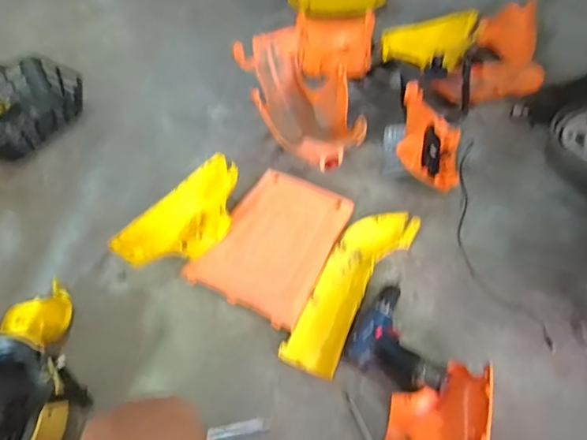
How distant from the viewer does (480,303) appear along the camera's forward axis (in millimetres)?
892

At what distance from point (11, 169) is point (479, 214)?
46.53 inches

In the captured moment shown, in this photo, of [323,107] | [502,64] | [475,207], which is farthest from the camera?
[502,64]

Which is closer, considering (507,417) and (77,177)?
(507,417)

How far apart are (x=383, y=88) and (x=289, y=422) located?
2.984 ft

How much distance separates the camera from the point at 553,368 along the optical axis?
79.4cm

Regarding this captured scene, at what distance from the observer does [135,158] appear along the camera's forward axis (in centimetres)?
126.1

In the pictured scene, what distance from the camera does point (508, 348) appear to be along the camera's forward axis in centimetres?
82.5

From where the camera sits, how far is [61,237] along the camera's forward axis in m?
1.05

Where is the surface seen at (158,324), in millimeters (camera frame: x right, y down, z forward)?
(-273, 212, 898)

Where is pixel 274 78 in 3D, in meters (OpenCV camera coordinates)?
(-0.053, -0.389, 1.217)

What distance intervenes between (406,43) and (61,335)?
3.684 ft

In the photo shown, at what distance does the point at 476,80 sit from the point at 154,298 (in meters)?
1.06

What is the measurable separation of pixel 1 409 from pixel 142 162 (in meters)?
0.70

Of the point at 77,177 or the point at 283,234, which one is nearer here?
the point at 283,234

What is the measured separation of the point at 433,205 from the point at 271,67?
0.57 m

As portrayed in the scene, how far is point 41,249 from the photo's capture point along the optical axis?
103.9cm

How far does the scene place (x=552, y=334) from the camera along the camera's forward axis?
84.8cm

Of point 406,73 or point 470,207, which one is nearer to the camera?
point 470,207

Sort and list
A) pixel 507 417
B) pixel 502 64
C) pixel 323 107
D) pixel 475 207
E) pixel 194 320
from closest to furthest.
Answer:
pixel 507 417 → pixel 194 320 → pixel 475 207 → pixel 323 107 → pixel 502 64

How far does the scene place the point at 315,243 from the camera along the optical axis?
96.1 centimetres

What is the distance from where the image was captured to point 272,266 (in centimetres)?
93.9

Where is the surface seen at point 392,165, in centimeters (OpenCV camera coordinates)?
(24.4, -13.3, 109.1)
